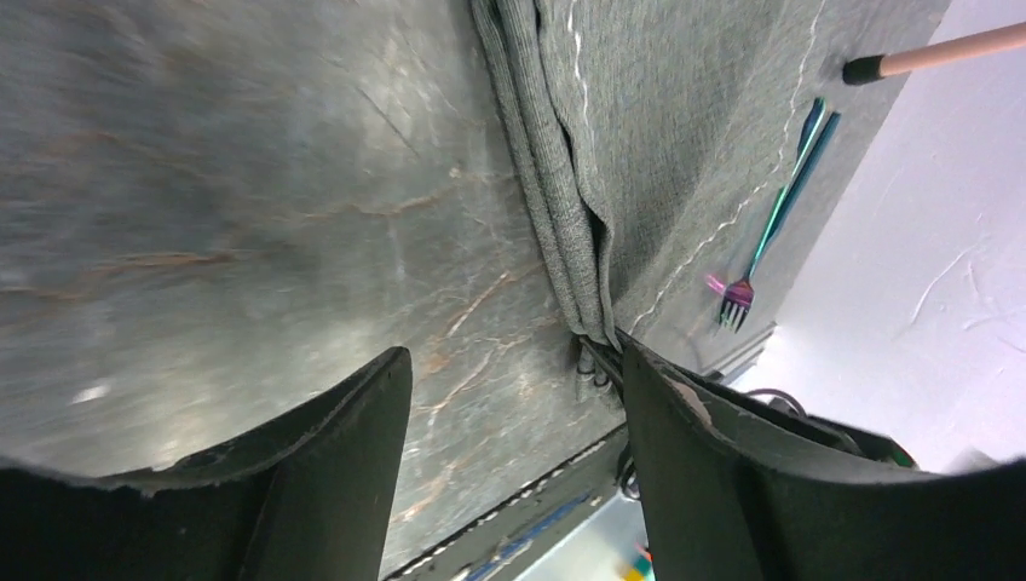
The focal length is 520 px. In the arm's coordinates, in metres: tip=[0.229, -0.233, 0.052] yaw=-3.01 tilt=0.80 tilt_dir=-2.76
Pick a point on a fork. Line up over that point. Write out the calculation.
Fork: at (738, 293)
Where the gripper would land: (418, 286)
Offset right in the picture ~ 0.317 m
Offset up in the picture ~ -0.194 m
Picture right, in the arm's axes = (cos(yaw), sin(yaw)) = (cos(-3.01), sin(-3.01)) = (-0.991, -0.131)
Picture up, in the arm's axes = (-sin(yaw), cos(yaw)) = (0.131, -0.991)
Move = offset right * picture right + offset up * picture up = 0.317 * (-0.991, -0.131) + (-0.194) * (0.131, -0.991) = (-0.340, 0.151) m
Target = tip + move = (0.229, -0.233) + (-0.340, 0.151) = (-0.111, -0.082) m
Distance to move = sqrt((-0.340)**2 + 0.151**2) = 0.372 m
Lined up before the move (within 0.02 m)? 0.372 >= 0.02, so no
